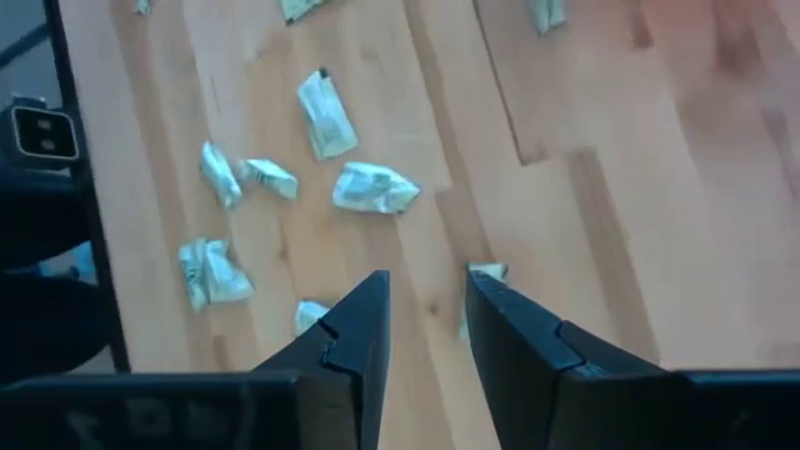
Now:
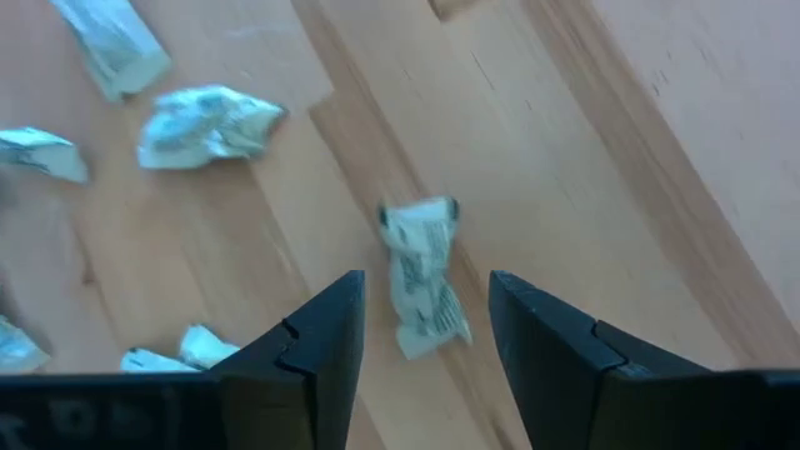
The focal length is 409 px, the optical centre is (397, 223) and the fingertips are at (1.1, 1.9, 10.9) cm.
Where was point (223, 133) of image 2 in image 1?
[386, 198]
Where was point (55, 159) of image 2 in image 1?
[284, 186]
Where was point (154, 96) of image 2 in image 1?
[345, 161]
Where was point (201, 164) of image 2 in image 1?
[368, 210]
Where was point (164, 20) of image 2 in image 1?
[361, 119]
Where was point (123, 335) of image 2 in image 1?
[299, 291]
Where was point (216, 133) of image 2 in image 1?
[382, 197]
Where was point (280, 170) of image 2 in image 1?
[411, 224]
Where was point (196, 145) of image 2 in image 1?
[370, 201]
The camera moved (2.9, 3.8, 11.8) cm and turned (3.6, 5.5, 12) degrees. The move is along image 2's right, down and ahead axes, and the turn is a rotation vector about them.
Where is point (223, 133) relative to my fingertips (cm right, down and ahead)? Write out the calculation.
In image 1: (386, 198)
Lens distortion: small
Corrected for the turn = (386, 198) rotated by (-3.6, -5.5, -12) degrees = (344, 230)
Disparity in x = 344 - 223 = 121 px
Pixels from centre = 344 - 397 = -53 px
Depth = (focal length × move right - pixels from centre × move ahead) / disparity = (409 × 2.9 - (-53) × 11.8) / 121 = (1186.1 - (-625.4)) / 121 = 1811.5 / 121 = 15.0 cm
Right of the camera = (x - centre x) × depth / focal length = (223 - 397) × 15.0 / 409 = -6.4 cm
Down from the camera = (y - centre y) × depth / focal length = (133 - 223) × 15.0 / 409 = -3.3 cm
From the fingertips = (right, down, depth) - fingertips = (-6.4, -3.3, 15.0) - (1.1, 1.9, 10.9) = (-7.5, -5.2, 4.1) cm
Would the fingertips close on that exact spot? no
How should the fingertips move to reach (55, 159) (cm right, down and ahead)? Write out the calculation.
In image 1: (284, 186)
Lens distortion: small
Corrected for the turn = (284, 186) rotated by (-3.6, -5.5, -12) degrees = (238, 240)
Disparity in x = 238 - 55 = 183 px
Pixels from centre = 238 - 397 = -159 px
Depth = (focal length × move right - pixels from centre × move ahead) / disparity = (409 × 2.9 - (-159) × 11.8) / 183 = (1186.1 - (-1876.2)) / 183 = 3062.3 / 183 = 16.7 cm
Right of the camera ≈ -14.1 cm
Down from the camera ≈ -2.7 cm
From the fingertips = (right, down, depth) - fingertips = (-14.1, -2.7, 16.7) - (1.1, 1.9, 10.9) = (-15.2, -4.6, 5.8) cm
Would the fingertips close on that exact spot? no
